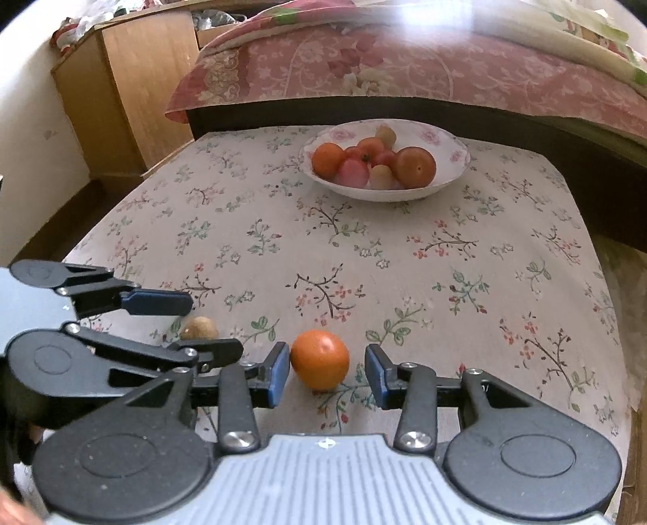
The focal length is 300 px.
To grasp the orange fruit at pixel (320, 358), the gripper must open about 0.027 meters.
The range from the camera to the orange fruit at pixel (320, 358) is 0.134 meters.
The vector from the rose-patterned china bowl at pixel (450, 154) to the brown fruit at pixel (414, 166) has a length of 0.079 meters.
